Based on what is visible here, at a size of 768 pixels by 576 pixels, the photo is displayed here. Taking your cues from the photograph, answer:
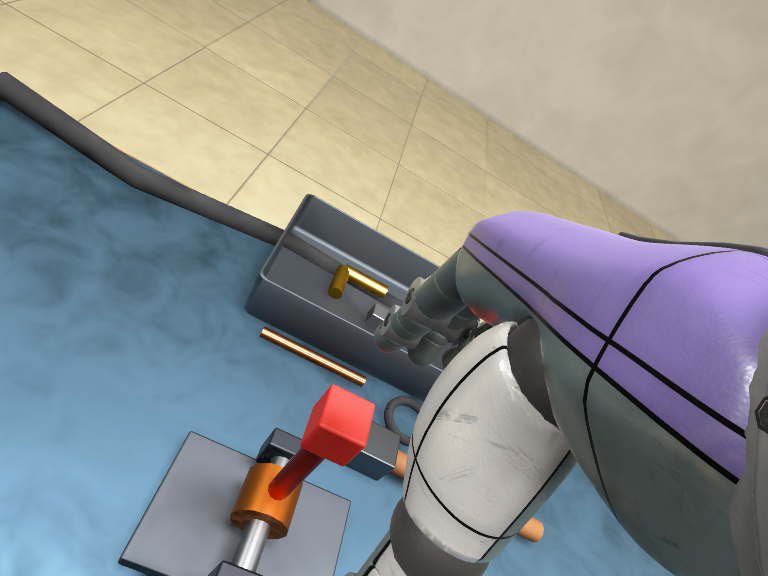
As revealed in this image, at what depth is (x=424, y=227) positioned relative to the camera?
2.534 meters

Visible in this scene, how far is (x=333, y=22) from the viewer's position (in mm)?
3805

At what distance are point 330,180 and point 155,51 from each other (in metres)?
1.034

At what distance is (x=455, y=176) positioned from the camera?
3.111 metres

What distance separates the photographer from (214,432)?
1.381ft

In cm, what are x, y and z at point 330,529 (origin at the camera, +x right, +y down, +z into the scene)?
(-4.4, 19.8, 40.3)

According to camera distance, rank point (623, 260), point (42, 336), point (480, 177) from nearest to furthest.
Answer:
point (623, 260) < point (42, 336) < point (480, 177)

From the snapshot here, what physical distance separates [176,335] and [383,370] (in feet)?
0.696

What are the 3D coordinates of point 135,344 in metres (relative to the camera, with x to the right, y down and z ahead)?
(-0.221, 0.050, 0.436)

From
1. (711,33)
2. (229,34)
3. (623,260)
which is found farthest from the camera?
(711,33)

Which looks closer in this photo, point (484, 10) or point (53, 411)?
point (53, 411)

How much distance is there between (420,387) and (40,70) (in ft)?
6.993

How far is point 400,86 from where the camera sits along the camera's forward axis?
3.637m

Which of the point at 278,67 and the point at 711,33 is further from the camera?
the point at 711,33

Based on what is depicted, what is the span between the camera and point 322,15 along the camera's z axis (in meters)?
3.784

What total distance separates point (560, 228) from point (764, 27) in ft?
15.139

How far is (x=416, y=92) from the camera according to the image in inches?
146.50

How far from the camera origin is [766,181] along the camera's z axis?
410.0 cm

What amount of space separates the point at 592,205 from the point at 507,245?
170.99 inches

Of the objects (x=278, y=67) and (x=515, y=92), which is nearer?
(x=278, y=67)

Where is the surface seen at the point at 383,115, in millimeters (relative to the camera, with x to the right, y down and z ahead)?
(-3, -1111, 3164)

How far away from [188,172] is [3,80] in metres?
1.471

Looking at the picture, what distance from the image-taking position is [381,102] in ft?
10.761
